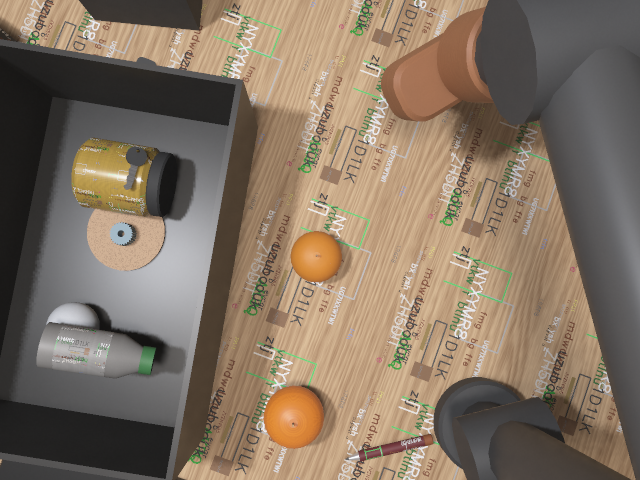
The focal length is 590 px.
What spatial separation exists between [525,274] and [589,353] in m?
0.12

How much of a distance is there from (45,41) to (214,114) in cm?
24.6

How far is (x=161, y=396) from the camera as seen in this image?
0.70 m

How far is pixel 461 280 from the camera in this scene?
28.18 inches

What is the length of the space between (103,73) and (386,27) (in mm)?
350

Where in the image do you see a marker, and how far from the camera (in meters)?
(392,448), 0.688 meters

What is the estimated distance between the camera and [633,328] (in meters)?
0.29

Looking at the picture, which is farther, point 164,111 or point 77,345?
point 164,111

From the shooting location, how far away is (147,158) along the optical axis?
640 mm

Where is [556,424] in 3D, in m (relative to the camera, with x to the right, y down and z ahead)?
(0.228, 0.178, 0.564)

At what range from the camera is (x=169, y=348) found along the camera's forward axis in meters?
0.70

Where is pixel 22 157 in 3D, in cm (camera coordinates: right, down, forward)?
(-34.1, -9.5, 67.1)

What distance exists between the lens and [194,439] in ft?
2.04

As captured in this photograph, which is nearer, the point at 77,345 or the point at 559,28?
the point at 559,28

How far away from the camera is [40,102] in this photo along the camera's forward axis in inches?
27.20

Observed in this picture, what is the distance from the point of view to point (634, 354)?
0.28m

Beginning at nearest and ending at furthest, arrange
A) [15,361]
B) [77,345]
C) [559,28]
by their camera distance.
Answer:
[559,28]
[77,345]
[15,361]

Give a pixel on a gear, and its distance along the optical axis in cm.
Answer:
(119, 231), 69.0 cm

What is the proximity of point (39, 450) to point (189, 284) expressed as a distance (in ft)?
0.78
